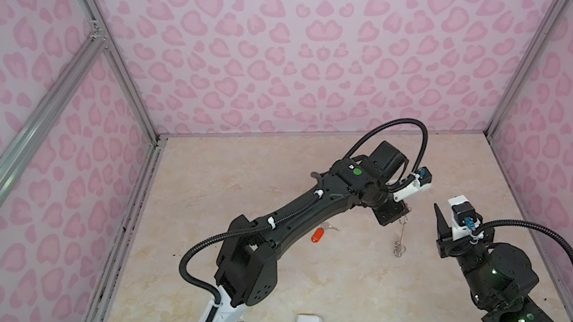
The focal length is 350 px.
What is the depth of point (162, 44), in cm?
99.6
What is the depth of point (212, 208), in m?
1.04
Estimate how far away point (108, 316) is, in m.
0.86
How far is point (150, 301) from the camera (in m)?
0.87
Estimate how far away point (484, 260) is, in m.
0.57
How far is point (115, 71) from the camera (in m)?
1.02
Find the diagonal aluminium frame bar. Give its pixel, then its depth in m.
(83, 58), 0.855 m
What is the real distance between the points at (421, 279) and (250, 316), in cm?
44.0
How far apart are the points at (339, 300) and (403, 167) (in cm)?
38.6
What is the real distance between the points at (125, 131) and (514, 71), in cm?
120.9
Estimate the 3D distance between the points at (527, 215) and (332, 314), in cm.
68.1
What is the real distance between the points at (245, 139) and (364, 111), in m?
0.42
